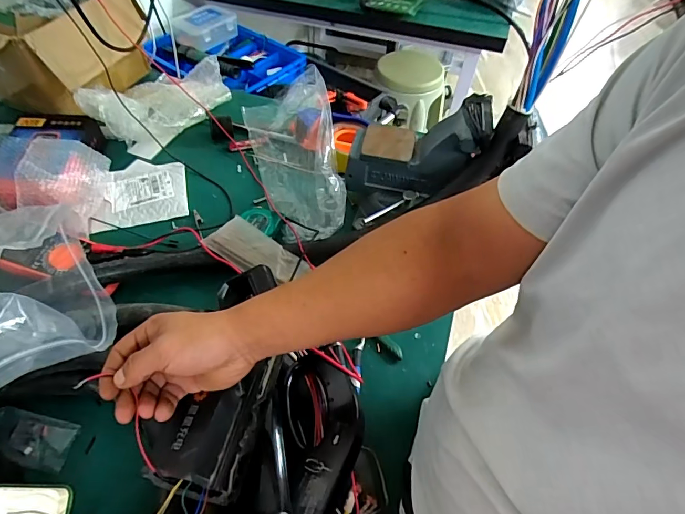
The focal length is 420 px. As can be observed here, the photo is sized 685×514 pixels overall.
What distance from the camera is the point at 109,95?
0.707 meters

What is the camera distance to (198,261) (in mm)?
598

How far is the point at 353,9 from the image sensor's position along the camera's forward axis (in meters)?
1.193

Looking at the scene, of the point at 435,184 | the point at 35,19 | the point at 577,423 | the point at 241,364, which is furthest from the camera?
the point at 35,19

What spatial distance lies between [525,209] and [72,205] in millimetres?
650

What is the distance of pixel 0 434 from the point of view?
1.533ft

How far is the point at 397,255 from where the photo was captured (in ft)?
1.142

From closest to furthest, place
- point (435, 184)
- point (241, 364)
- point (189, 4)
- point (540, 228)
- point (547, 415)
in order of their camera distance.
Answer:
1. point (547, 415)
2. point (540, 228)
3. point (241, 364)
4. point (435, 184)
5. point (189, 4)

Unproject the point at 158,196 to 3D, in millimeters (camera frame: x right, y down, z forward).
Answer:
(-318, -104, 710)

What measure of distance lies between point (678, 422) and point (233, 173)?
723mm

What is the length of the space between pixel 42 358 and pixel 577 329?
15.94 inches

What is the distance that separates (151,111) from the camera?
0.752 metres

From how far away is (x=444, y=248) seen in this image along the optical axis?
0.338 meters

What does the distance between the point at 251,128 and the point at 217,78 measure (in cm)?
14.1

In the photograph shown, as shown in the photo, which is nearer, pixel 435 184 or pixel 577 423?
pixel 577 423

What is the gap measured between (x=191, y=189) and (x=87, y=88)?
0.265m

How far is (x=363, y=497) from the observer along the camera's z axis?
1.405ft

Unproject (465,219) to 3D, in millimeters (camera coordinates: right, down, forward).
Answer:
(95, -29, 330)

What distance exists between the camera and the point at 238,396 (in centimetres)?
39.7

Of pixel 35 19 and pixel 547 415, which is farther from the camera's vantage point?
pixel 35 19

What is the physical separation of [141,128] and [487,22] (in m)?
0.959

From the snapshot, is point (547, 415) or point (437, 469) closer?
point (547, 415)

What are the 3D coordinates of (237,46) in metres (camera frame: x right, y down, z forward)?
(-0.320, -0.634, 1.256)
